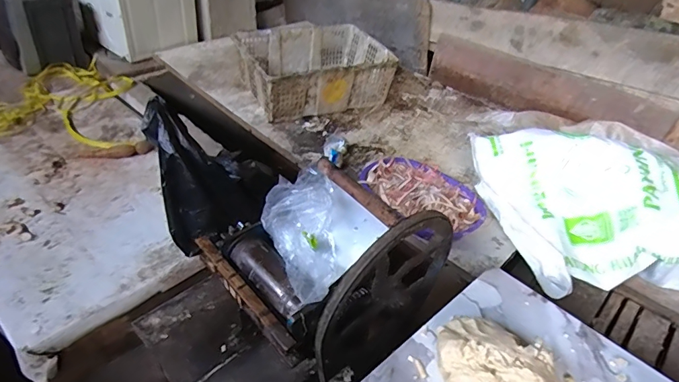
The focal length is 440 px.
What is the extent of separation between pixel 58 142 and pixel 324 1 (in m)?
1.24

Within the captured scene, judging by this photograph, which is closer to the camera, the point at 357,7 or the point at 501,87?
the point at 501,87

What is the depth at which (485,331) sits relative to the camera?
51.7 cm

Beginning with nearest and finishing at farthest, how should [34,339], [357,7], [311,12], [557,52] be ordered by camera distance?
1. [34,339]
2. [557,52]
3. [357,7]
4. [311,12]

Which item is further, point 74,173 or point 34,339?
point 74,173

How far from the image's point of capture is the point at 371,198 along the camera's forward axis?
0.61m

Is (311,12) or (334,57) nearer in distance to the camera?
(334,57)

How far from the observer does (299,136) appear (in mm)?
1308

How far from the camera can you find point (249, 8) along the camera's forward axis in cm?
180.0

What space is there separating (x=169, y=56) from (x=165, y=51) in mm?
31

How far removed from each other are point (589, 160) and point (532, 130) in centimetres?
14.9

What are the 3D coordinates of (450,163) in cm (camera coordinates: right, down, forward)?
(31.9, -7.9, 125.7)

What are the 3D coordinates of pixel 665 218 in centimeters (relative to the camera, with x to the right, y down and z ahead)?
(66.0, 5.5, 88.2)

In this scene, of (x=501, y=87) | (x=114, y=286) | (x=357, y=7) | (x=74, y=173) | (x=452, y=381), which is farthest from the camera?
(x=357, y=7)

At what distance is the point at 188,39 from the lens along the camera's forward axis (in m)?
1.65

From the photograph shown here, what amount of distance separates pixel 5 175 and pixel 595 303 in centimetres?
153.5

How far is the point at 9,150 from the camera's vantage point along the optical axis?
3.819 ft

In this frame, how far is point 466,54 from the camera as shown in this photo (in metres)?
1.59

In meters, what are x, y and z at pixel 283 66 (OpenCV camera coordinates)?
(-0.204, -0.453, 1.581)

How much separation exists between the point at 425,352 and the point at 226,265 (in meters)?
0.29

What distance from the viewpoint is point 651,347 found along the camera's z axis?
1.04 metres

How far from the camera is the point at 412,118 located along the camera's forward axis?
145.4cm

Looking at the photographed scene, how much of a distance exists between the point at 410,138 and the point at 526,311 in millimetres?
819
